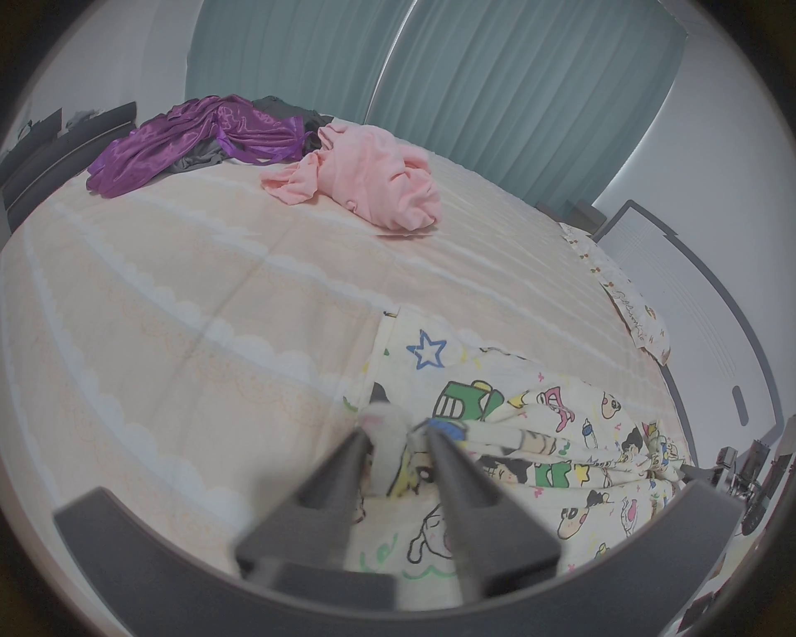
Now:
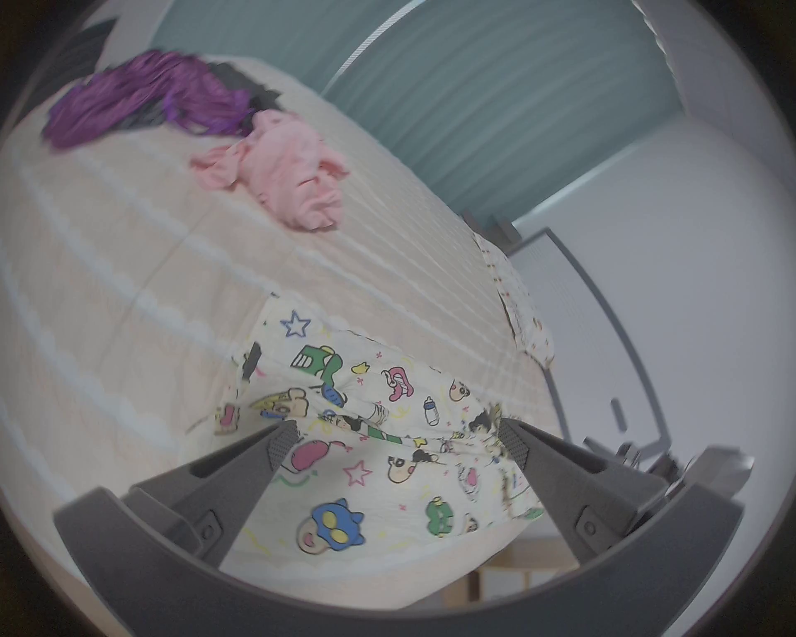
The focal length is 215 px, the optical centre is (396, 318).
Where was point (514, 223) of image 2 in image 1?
[594, 203]
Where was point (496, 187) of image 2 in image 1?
[562, 172]
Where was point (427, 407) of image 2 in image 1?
[585, 432]
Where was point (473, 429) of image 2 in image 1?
[625, 451]
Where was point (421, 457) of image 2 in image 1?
[593, 500]
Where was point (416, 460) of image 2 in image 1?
[588, 506]
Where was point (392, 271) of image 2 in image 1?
[505, 271]
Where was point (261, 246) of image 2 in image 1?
[359, 256]
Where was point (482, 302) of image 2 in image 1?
[593, 297]
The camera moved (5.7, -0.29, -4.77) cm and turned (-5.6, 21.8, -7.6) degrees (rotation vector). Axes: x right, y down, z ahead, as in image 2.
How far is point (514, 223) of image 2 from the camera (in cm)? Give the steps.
In image 1: (594, 203)
Lens distortion: too large to triangulate
Estimated depth ≈ 153.7 cm
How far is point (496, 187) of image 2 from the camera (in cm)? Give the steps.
In image 1: (562, 172)
Lens distortion: too large to triangulate
Estimated depth ≈ 137.0 cm
